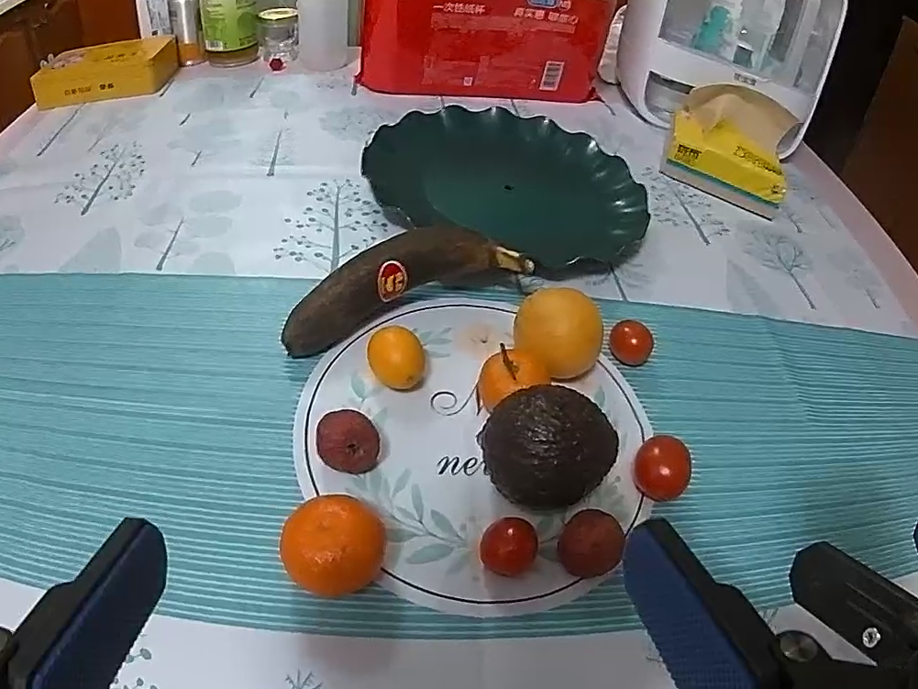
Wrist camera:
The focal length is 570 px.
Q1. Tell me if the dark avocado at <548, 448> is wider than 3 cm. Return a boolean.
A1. true

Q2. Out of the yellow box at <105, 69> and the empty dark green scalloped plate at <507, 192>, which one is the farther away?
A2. the yellow box

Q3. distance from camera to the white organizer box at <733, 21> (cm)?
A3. around 51.1 cm

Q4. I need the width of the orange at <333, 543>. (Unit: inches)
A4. around 1.8 in

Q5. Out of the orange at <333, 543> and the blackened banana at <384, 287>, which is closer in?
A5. the orange

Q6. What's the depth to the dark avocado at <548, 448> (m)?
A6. around 0.241 m

